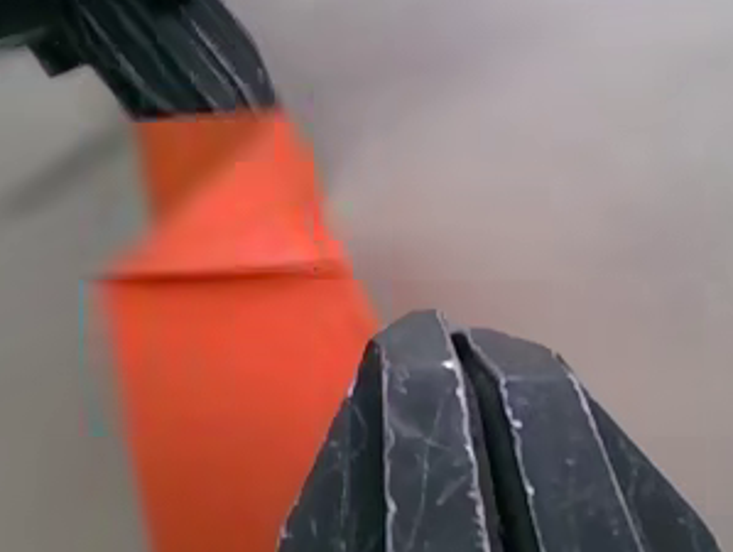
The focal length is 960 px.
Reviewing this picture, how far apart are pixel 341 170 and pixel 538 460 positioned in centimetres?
16.9

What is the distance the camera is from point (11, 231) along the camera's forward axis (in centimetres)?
23.3

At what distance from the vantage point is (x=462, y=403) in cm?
7.4

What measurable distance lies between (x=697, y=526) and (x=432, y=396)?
0.021 meters

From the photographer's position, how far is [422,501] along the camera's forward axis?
0.066m

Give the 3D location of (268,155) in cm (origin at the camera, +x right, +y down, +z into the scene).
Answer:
(-2.1, -2.6, 20.8)

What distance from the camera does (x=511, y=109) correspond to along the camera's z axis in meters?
0.239

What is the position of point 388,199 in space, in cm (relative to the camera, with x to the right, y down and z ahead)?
(0.5, -1.8, 22.2)

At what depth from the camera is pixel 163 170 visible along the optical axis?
0.205 meters

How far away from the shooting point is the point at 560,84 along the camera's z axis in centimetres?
24.1

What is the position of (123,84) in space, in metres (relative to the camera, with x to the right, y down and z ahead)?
(-0.055, -0.044, 0.218)

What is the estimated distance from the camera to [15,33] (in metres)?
0.216

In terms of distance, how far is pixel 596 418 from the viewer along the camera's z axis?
0.244 ft

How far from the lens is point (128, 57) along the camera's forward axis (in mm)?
212
